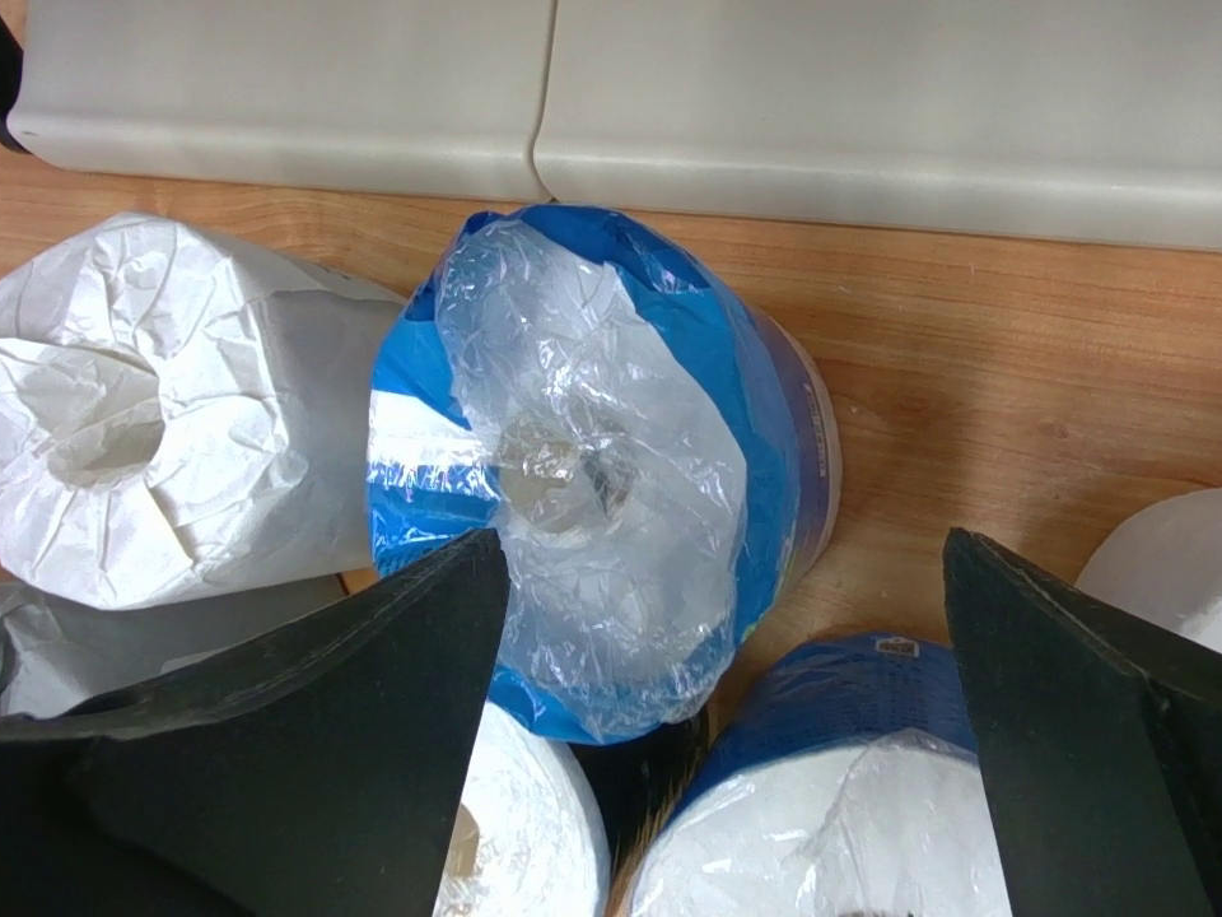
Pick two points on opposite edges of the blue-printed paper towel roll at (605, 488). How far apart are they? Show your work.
True size ≈ 9.1 cm
Edge pixels: (397, 325), (763, 612)
Apparent size = √((763 - 397)² + (612 - 325)²) = 465 px
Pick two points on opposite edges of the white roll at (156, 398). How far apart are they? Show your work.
True size ≈ 9.9 cm
Edge pixels: (130, 608), (179, 223)
Apparent size = √((179 - 130)² + (608 - 223)²) = 388 px
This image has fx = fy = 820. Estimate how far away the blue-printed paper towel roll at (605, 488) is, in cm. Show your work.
Distance from the camera = focal length × true size / apparent size = 820 × 9.1 / 465 = 16.0 cm
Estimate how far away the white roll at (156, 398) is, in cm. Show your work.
Distance from the camera = focal length × true size / apparent size = 820 × 9.9 / 388 = 20.9 cm
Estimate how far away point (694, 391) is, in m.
0.147
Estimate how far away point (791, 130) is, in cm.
25.4
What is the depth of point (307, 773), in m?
0.081
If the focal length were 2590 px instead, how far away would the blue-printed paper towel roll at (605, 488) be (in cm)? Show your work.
Distance from the camera = focal length × true size / apparent size = 2590 × 9.1 / 465 = 50.7 cm
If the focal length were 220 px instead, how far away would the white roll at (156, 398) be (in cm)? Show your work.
Distance from the camera = focal length × true size / apparent size = 220 × 9.9 / 388 = 5.6 cm
